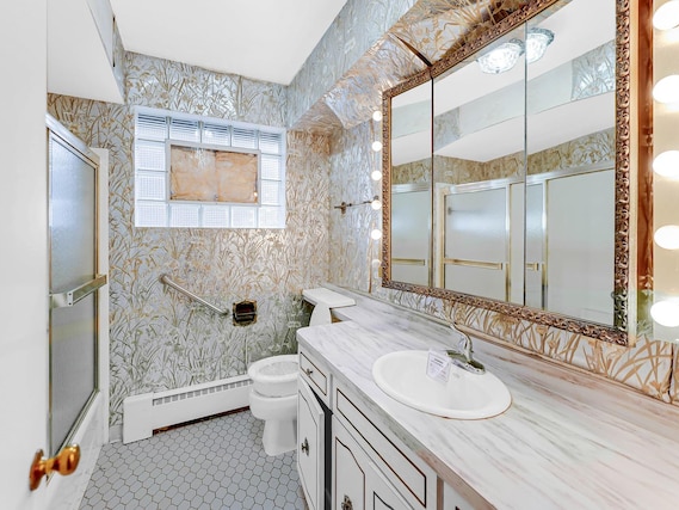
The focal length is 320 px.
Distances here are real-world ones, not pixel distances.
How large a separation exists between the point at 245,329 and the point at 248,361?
0.25 m

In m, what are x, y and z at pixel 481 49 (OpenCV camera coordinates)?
(0.53, -0.77, 1.18)

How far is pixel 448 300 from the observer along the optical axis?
1.36 metres

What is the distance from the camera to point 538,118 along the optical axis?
1015 mm

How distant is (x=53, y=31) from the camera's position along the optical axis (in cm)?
140

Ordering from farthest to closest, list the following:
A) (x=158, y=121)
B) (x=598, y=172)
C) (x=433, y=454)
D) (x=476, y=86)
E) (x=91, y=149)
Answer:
(x=158, y=121) > (x=91, y=149) > (x=476, y=86) > (x=598, y=172) > (x=433, y=454)

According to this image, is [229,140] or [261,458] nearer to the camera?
[261,458]

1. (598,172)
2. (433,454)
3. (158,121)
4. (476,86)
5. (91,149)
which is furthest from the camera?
(158,121)

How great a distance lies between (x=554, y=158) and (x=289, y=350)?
2223 mm

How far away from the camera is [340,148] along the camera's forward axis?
2444 millimetres

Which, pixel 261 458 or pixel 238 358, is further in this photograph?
pixel 238 358

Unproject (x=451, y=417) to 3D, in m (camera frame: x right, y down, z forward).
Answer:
(0.30, 0.43, 0.84)

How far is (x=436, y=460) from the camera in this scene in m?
0.70

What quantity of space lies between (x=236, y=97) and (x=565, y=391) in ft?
8.24

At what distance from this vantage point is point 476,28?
119 centimetres

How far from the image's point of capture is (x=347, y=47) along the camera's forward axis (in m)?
1.60

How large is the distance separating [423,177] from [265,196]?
145cm

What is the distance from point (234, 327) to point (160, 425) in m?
0.76

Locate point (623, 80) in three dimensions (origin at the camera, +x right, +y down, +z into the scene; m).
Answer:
(0.72, -0.44, 0.79)

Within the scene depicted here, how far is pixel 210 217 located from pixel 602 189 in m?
2.27

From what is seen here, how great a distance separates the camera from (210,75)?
227 centimetres

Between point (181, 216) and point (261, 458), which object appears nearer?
point (261, 458)

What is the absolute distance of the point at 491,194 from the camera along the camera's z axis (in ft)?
3.84
